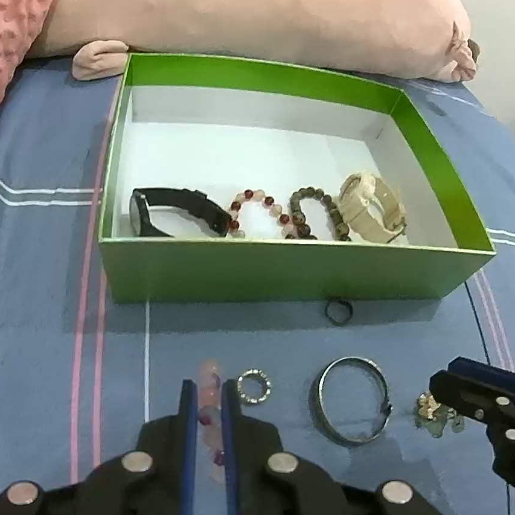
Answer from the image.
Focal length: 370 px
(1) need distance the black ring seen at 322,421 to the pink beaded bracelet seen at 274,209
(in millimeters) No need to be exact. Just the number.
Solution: 167
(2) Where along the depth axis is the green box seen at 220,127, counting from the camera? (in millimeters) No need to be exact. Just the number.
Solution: 338
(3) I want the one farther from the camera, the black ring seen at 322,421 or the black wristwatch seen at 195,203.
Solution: black wristwatch
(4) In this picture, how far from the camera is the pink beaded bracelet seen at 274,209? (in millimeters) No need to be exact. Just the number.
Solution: 292
